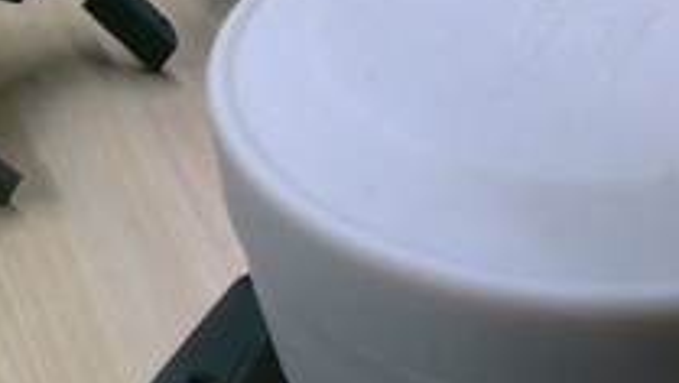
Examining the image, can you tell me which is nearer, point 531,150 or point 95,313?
point 531,150

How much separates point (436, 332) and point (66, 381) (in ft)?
0.60

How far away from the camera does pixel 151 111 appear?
0.31 meters

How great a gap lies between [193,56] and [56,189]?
96 millimetres

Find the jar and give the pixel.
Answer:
[583, 150]

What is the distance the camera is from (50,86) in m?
0.33

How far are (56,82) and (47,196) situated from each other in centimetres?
8.3

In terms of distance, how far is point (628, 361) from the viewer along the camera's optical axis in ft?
0.15

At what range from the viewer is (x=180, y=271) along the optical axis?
0.23 metres

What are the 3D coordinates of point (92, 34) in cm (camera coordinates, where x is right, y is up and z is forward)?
(-11.5, 7.4, 36.8)

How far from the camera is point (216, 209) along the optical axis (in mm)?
254

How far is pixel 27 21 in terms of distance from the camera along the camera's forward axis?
15.29 inches

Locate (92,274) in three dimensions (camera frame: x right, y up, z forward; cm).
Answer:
(-7.7, -2.7, 23.8)

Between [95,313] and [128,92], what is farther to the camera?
[128,92]

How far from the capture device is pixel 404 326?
49 mm

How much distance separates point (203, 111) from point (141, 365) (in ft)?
0.41

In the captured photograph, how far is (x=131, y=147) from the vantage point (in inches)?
11.40

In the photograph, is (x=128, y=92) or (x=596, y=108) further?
(x=128, y=92)
